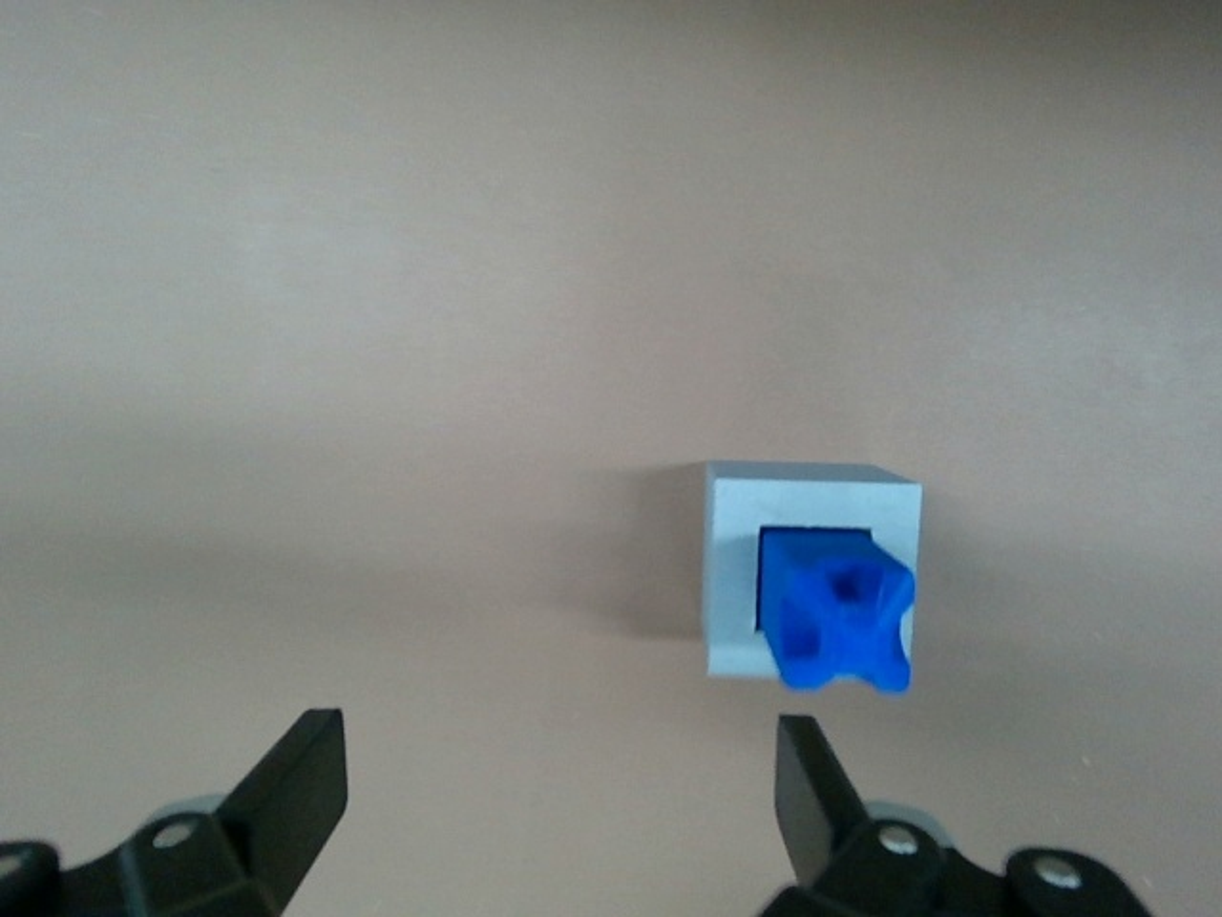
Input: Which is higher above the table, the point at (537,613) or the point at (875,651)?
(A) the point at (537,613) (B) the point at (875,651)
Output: (B) the point at (875,651)
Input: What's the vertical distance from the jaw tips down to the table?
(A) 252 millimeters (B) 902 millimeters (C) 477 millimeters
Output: (A) 252 millimeters
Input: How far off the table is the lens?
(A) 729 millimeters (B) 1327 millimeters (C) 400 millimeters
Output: (C) 400 millimeters
